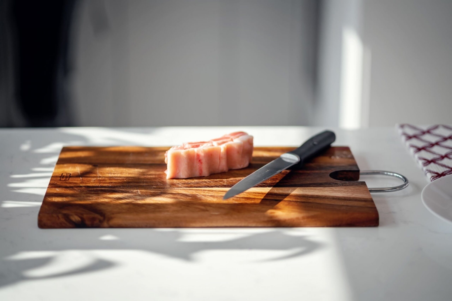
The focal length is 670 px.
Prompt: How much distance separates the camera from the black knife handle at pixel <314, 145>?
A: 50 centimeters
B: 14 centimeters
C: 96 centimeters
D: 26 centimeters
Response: C: 96 centimeters

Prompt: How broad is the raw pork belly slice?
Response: 4 centimeters.

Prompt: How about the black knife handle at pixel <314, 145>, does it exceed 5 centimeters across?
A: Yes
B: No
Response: B: No

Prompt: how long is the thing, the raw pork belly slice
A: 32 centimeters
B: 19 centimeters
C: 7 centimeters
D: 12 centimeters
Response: D: 12 centimeters

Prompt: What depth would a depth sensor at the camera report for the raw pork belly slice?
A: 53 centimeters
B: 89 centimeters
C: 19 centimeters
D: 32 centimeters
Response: B: 89 centimeters

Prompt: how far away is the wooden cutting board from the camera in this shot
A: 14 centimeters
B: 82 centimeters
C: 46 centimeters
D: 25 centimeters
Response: B: 82 centimeters

